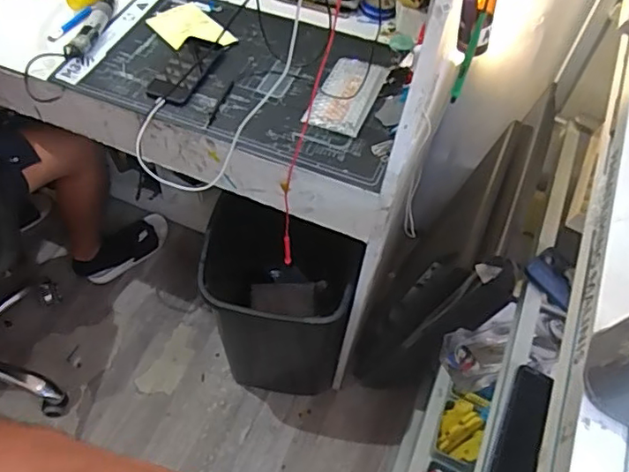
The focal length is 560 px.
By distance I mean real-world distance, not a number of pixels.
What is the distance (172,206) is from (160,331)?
1.195 feet

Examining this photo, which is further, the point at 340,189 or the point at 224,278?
the point at 224,278

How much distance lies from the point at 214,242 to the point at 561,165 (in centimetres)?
85.7

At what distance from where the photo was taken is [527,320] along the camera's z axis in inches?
34.75

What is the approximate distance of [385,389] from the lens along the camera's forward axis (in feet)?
4.781

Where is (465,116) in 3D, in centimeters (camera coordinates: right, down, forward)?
(32.6, -26.6, 125.4)

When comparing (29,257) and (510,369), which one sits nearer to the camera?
(510,369)

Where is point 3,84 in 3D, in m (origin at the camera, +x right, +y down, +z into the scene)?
(-0.557, -0.272, 0.948)

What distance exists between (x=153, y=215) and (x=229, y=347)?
0.456 m

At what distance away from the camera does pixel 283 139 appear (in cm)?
86.0

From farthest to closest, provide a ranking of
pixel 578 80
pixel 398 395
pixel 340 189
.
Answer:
pixel 398 395, pixel 578 80, pixel 340 189

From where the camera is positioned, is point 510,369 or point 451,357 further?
point 451,357

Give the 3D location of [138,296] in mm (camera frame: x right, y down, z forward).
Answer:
(-495, 168, 1534)

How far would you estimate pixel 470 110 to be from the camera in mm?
1238

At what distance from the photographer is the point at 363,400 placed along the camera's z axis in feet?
4.766

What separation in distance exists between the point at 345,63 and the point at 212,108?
244 millimetres

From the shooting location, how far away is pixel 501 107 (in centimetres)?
119.0

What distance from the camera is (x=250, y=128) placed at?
848mm

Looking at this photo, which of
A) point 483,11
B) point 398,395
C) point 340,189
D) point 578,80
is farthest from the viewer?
point 398,395

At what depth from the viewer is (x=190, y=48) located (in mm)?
962

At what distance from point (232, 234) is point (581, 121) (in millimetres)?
858

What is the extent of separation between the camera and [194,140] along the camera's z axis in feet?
2.884

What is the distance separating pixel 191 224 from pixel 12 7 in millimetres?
765
